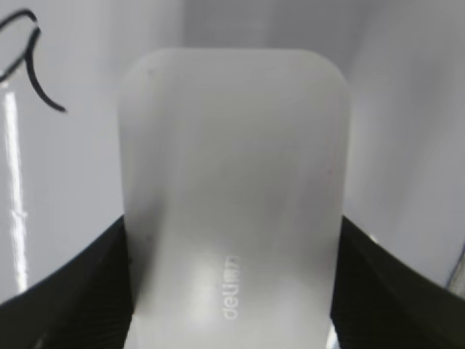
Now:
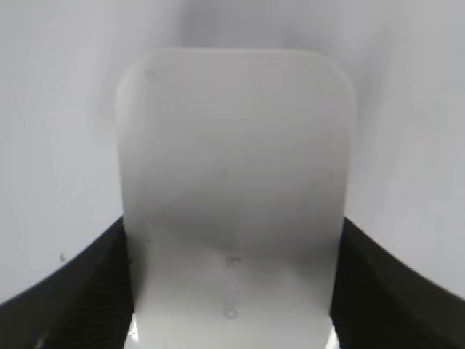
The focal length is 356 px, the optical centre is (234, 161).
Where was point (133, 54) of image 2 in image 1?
out of view
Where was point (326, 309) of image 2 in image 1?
moved
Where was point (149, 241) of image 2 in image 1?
moved
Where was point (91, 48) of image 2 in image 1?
out of view
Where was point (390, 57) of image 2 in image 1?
out of view
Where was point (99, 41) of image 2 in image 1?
out of view
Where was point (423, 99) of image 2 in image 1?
out of view
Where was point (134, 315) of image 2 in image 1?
moved
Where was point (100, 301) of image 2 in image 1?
on the gripper
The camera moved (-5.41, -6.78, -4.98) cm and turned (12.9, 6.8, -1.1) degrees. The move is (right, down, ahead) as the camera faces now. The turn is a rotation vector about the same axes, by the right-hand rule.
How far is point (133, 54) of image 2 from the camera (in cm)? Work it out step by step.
Same point in image 1: out of view, so can't triangulate
Depth ≈ 19.6 cm
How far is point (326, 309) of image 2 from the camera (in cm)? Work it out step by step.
Same point in image 1: it moved, so can't triangulate
Depth ≈ 10.8 cm
